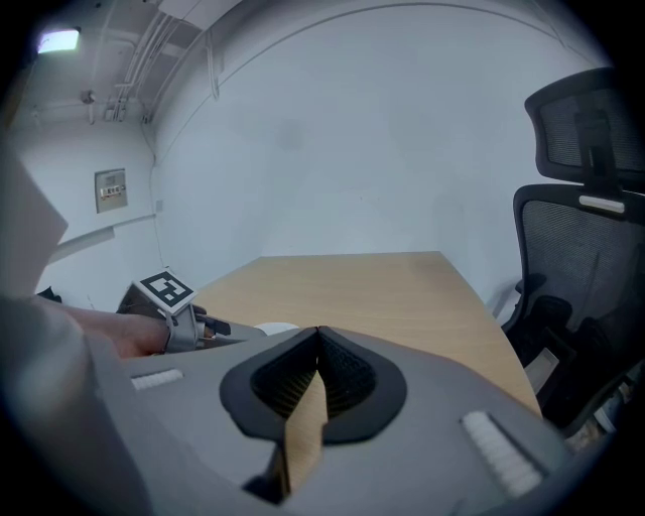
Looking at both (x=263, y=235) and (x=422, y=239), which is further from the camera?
(x=263, y=235)

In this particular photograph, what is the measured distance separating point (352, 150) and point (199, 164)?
4.103 ft

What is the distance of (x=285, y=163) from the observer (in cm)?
68.4

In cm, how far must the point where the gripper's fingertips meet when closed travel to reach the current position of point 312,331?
1.0

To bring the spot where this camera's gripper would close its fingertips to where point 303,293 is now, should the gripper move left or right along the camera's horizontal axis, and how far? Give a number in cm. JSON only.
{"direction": "left", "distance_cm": 4.3}

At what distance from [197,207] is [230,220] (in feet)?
1.706

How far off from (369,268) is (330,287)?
16.7 centimetres

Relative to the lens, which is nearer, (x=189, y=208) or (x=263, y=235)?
(x=263, y=235)

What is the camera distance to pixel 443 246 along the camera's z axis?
524 mm

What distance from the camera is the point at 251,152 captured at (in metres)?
0.741

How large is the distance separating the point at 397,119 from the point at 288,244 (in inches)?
30.15

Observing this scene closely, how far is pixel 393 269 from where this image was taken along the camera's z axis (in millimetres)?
470

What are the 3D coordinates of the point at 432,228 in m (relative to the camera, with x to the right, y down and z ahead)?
(0.446, -0.102, 0.526)

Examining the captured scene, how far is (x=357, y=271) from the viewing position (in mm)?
509

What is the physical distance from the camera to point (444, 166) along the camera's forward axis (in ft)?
1.458

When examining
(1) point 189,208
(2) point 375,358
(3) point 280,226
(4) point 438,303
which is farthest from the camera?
(1) point 189,208

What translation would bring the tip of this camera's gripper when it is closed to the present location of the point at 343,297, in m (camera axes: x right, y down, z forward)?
(0.064, 0.061, 0.275)

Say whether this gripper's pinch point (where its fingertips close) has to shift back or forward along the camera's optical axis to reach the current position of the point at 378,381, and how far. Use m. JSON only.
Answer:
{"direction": "back", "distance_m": 0.059}

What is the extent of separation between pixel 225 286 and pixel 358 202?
653 mm

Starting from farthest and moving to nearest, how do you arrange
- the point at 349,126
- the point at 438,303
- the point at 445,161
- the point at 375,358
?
the point at 349,126, the point at 445,161, the point at 438,303, the point at 375,358

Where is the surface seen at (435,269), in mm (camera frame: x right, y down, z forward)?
(362, 50, 414)

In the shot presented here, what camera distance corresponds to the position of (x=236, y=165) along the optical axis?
0.804 m

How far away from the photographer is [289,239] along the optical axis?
0.787 metres

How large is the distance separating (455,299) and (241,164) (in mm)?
1142

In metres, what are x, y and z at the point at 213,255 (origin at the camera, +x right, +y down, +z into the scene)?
(-0.912, 0.015, 1.134)

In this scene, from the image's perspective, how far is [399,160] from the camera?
506 mm

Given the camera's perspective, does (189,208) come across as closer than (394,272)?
No
